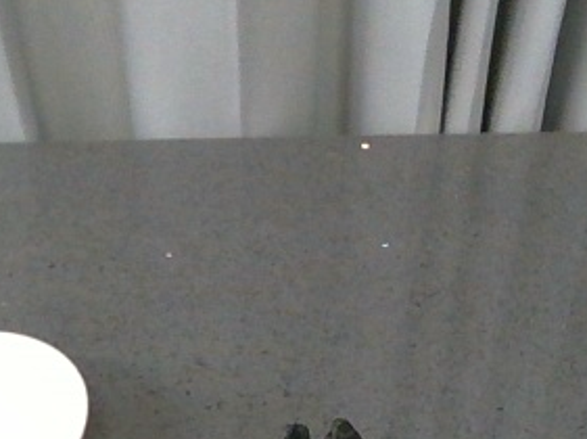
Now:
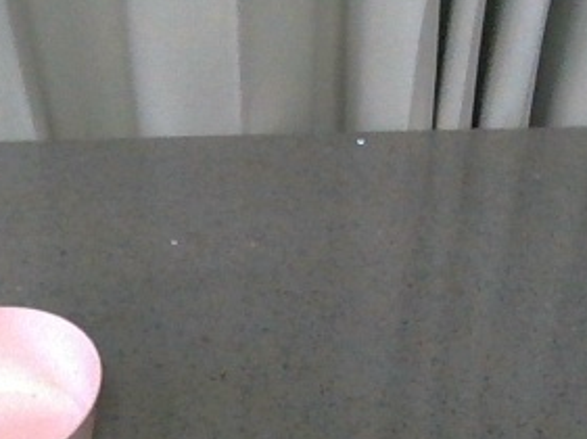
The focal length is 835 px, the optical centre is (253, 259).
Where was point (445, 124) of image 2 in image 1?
[454, 128]
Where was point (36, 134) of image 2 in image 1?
[25, 136]
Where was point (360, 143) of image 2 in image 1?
[364, 147]
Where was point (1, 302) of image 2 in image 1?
out of view
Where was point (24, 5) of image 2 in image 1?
[13, 1]
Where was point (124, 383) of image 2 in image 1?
[113, 412]
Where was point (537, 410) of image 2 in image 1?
out of view
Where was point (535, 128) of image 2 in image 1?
[548, 133]
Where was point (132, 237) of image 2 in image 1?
[125, 248]
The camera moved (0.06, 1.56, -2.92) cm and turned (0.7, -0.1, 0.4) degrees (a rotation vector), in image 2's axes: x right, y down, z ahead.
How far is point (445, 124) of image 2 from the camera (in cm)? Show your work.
Match in image 1: (454, 128)
Lens distortion: small
With the camera's turn undone = (454, 128) rotated by (-0.7, 0.1, -0.4) degrees = (454, 137)
Shift in y = 137 - 124 = 13 px
Pixels from centre = 137 - 259 = -122 px
Depth = (focal length · move down - pixels from centre · move ahead) / shift = (835 · 1.56 - (-122) · (-2.92)) / 13 = (1302.6 - 356.24) / 13 = 946.36 / 13 = 72.8 cm
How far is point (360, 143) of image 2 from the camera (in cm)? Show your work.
Match in image 1: (364, 147)
Lens distortion: small
With the camera's turn undone = (364, 147) rotated by (-0.7, 0.1, -0.4) degrees = (365, 157)
Shift in y = 157 - 143 = 14 px
Pixels from centre = 157 - 259 = -102 px
Depth = (focal length · move down - pixels from centre · move ahead) / shift = (835 · 1.56 - (-102) · (-2.92)) / 14 = (1302.6 - 297.84) / 14 = 1004.76 / 14 = 71.8 cm
